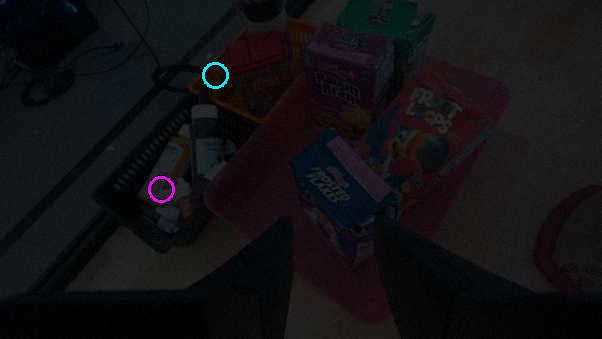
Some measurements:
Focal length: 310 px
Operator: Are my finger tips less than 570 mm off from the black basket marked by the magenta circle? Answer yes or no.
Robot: yes
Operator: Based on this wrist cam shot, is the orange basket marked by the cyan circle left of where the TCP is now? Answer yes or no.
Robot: yes
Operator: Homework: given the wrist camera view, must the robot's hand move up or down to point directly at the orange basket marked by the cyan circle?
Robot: up
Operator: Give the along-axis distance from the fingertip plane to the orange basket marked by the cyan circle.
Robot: 291 mm
